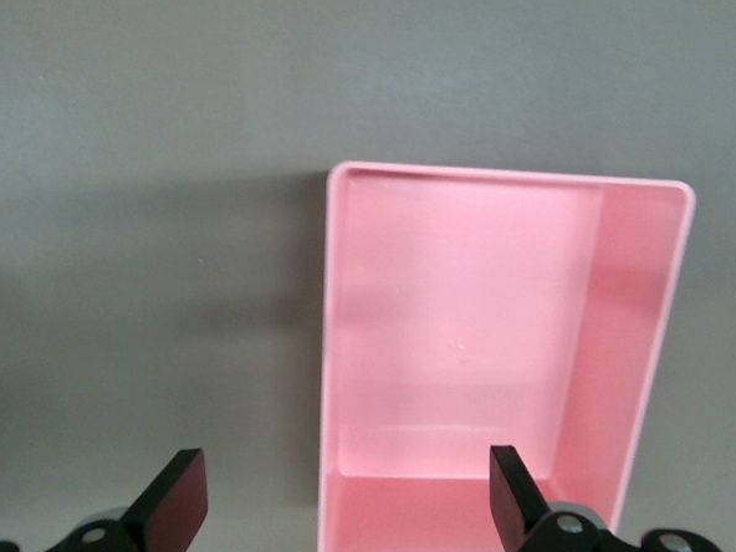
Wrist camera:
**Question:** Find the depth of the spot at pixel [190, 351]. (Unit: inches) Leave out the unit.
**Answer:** 17.2

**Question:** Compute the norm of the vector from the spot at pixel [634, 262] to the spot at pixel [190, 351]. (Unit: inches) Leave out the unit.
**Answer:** 15.0

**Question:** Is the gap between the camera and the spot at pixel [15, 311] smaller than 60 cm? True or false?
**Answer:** True

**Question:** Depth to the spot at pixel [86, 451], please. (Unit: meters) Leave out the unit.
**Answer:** 0.461

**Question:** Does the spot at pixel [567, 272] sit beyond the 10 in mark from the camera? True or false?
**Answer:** True

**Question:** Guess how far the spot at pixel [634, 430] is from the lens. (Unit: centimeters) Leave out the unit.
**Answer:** 36.1

